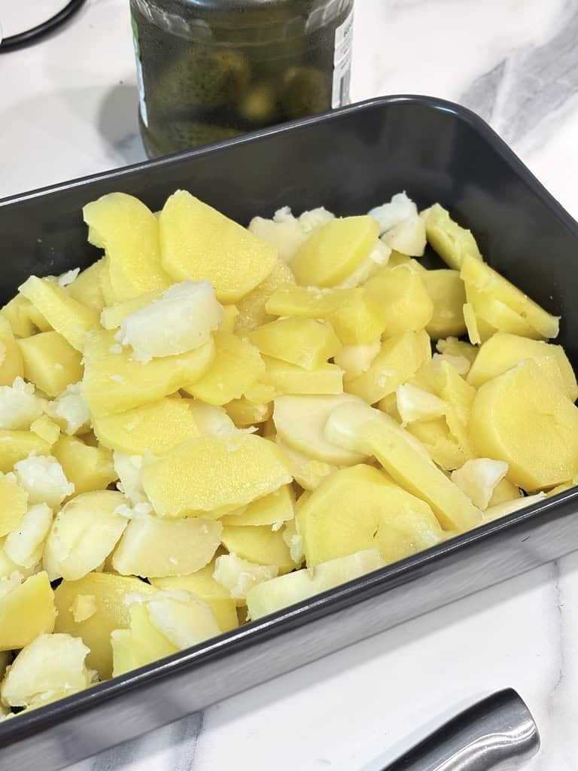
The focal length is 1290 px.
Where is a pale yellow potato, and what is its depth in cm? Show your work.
Location: (364, 517)
Endpoints: (296, 516), (437, 520)
Span in the image = √((437 - 296)² + (520 - 516)²) = 141 px
Actual span ≈ 4.6 cm
Distance from the camera = focal length × actual span / span in the image = 1290 × 4.6 / 141 = 42.1 cm
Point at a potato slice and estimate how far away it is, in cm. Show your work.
Location: (403, 461)
Endpoints: (338, 407), (478, 524)
Span in the image = √((478 - 338)² + (524 - 407)²) = 182 px
Actual span ≈ 6.2 cm
Distance from the camera = focal length × actual span / span in the image = 1290 × 6.2 / 182 = 43.9 cm
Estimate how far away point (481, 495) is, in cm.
44.2
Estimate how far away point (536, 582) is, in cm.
45.2
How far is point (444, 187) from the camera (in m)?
0.54
